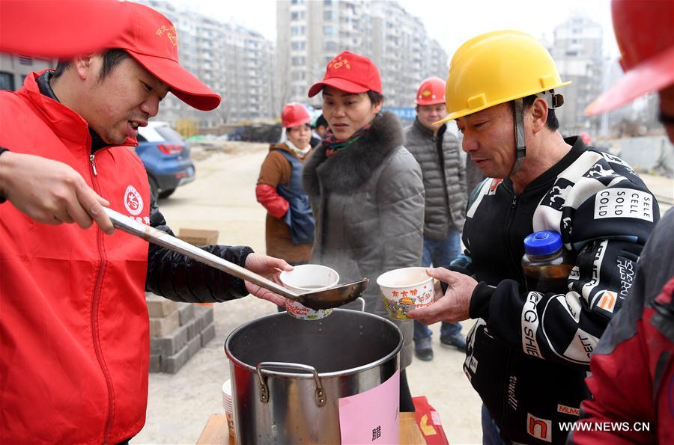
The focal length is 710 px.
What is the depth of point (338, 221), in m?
2.38
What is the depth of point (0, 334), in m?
1.37
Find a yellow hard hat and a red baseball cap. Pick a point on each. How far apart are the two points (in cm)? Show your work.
Yellow hard hat: pixel (498, 72), depth ~ 156.0 cm
Red baseball cap: pixel (350, 75), depth ~ 241.4 cm
Gap across the image ~ 35.5 cm
Depth gap = 241.4 - 156.0 = 85.4 cm
Total distance = sqrt(gap across the image**2 + depth gap**2) = sqrt(35.5**2 + 85.4**2) = 92.5 cm
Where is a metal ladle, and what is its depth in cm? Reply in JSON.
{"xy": [237, 271], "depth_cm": 140.7}
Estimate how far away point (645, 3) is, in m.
1.03
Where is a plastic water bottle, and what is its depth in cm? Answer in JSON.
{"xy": [546, 262], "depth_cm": 149.1}
